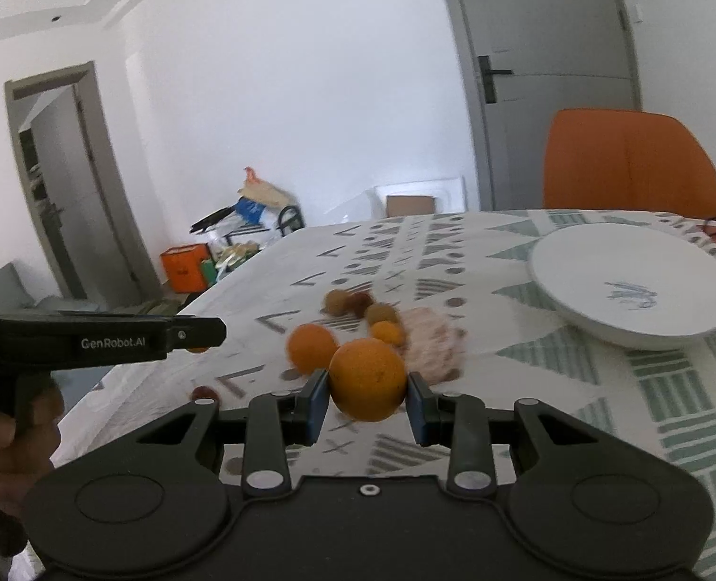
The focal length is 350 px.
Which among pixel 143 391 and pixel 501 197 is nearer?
pixel 143 391

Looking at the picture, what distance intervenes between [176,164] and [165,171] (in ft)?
0.487

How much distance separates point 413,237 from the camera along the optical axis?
0.491 metres

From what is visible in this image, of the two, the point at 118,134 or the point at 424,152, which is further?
the point at 118,134

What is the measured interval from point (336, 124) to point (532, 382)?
1.801m

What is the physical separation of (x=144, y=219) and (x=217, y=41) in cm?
147.5

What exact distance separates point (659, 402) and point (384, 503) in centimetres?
22.8

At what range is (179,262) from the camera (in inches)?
95.13

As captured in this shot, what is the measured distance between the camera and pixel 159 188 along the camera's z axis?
7.743 ft

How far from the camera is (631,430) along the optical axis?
156mm

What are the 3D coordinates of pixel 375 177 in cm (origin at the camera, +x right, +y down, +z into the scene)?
(9.2, -59.9, 181.5)

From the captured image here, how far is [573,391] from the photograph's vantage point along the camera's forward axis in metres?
0.198

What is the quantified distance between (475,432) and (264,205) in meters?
1.991

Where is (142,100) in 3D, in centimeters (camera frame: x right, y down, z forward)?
(-163.2, -142.6, 201.4)

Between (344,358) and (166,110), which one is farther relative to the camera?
(166,110)

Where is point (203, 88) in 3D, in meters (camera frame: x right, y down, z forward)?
(-0.999, -1.293, 1.843)

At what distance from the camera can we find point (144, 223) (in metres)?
2.419

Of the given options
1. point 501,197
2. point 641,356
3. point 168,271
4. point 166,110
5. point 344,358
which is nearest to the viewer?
point 344,358

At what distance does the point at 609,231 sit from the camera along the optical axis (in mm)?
314

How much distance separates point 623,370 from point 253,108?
214.0 cm

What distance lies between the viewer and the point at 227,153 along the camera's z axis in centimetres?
203.2

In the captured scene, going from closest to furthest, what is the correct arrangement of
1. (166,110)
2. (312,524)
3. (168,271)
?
(312,524), (166,110), (168,271)

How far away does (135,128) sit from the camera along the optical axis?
2.134 m
